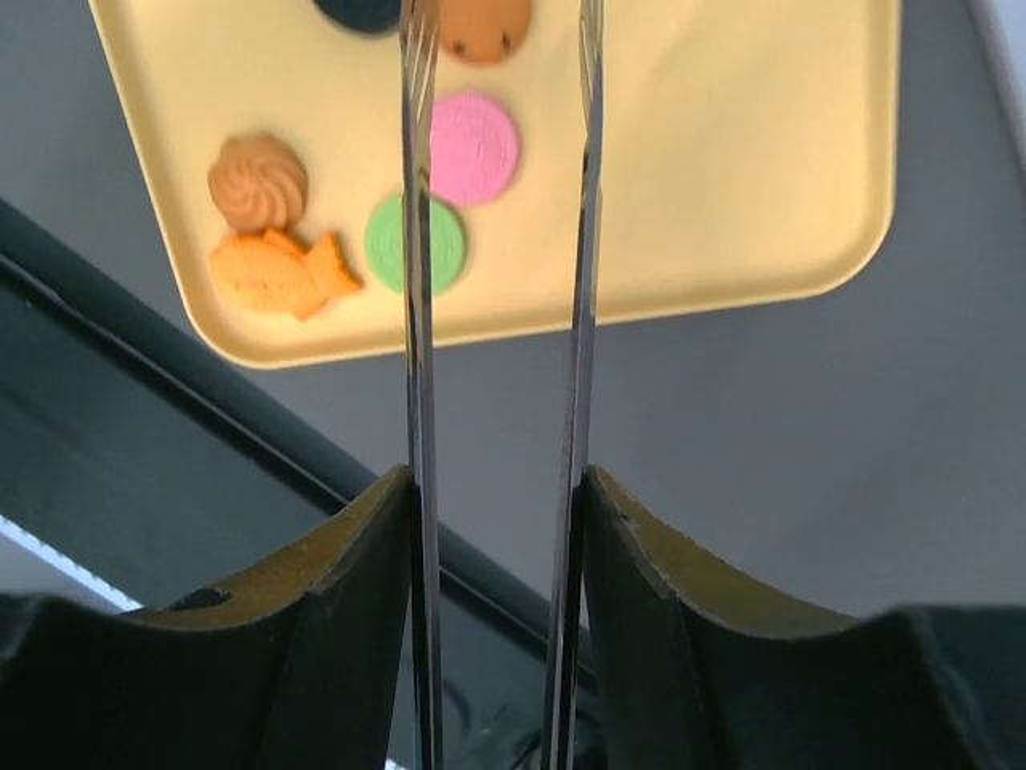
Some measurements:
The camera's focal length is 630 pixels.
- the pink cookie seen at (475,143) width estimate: 36 mm
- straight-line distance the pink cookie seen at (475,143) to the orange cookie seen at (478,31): 42 mm
